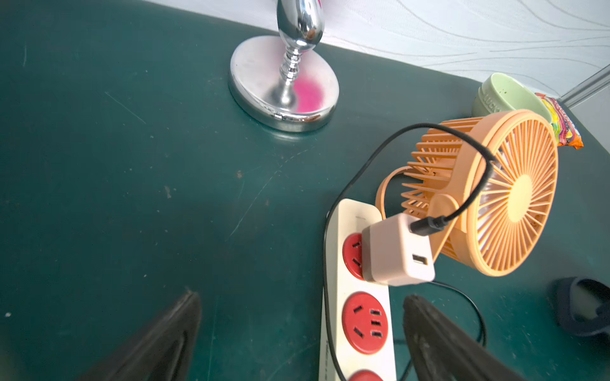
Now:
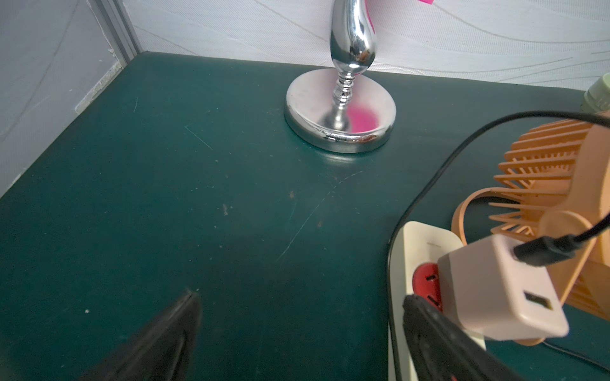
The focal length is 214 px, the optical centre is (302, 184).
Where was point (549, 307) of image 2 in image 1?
[426, 263]
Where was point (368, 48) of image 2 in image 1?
[315, 24]
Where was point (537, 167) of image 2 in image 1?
[435, 158]
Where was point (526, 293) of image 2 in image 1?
[413, 256]
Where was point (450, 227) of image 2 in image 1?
[374, 199]
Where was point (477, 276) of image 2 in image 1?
[386, 245]
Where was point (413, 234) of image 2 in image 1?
[346, 210]
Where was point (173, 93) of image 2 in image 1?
[81, 44]
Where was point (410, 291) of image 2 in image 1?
[340, 257]
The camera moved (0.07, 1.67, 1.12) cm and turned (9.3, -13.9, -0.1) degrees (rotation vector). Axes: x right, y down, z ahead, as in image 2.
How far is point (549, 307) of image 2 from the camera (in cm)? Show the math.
In image 1: (426, 263)
Lens distortion: small, but non-square pixels can throw off triangulation
Estimated depth ≈ 9.4 cm
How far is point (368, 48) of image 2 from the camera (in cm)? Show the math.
In image 1: (315, 24)
Lens distortion: small, but non-square pixels can throw off triangulation
Estimated depth ≈ 21.8 cm
